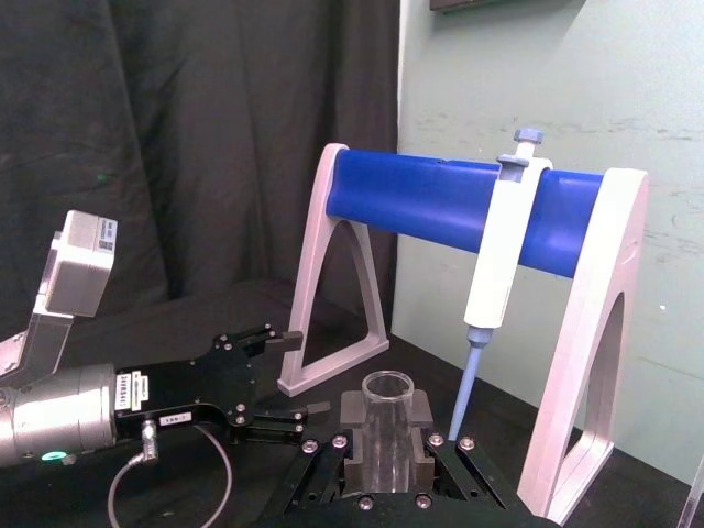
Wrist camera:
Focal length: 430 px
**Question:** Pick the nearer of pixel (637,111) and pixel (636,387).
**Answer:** pixel (637,111)

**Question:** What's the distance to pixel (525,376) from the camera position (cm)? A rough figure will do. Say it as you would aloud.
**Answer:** eighty-four centimetres

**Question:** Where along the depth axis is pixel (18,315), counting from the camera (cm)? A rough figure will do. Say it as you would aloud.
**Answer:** sixty-one centimetres

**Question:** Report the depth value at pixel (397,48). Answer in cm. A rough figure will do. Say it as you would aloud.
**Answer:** eighty-three centimetres

